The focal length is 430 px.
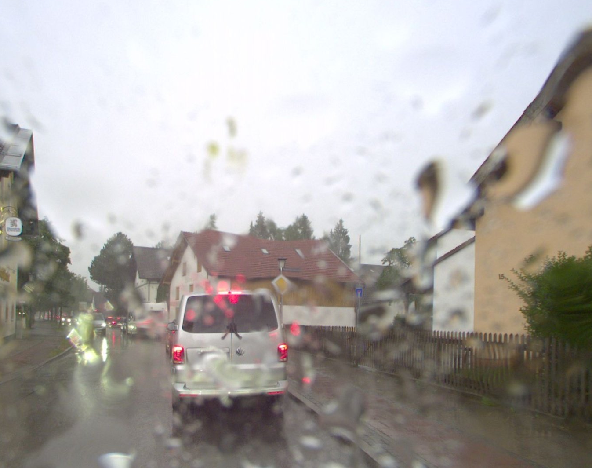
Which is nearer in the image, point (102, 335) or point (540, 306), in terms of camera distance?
point (540, 306)

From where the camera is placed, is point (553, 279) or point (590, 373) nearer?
point (590, 373)

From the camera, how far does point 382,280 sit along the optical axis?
102 feet

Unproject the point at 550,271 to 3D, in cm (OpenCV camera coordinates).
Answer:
(323, 55, 623)

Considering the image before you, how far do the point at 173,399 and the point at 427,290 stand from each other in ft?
70.9

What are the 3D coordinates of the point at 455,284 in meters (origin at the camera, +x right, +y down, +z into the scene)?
(8.22, 2.82, 24.48)

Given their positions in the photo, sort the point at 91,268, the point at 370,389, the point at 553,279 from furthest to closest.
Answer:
1. the point at 91,268
2. the point at 370,389
3. the point at 553,279

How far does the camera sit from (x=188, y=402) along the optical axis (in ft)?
18.9

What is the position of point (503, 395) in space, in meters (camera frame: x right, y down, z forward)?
(3.08, 2.44, 6.75)

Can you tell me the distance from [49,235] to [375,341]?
96.3ft

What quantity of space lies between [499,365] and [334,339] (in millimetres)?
6713

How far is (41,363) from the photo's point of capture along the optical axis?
1274cm

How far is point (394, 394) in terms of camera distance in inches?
296

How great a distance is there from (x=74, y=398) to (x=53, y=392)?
3.76ft

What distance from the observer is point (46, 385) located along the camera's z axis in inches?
339

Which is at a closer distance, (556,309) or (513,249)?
(556,309)

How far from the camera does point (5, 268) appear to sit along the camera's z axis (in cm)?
1941

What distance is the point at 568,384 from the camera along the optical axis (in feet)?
20.3

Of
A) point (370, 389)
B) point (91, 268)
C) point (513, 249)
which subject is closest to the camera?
point (370, 389)

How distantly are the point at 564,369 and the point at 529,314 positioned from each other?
3.15 feet

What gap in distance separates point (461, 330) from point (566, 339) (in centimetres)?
206

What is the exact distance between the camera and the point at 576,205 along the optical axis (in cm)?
1011

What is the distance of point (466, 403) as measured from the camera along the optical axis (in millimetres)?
6805
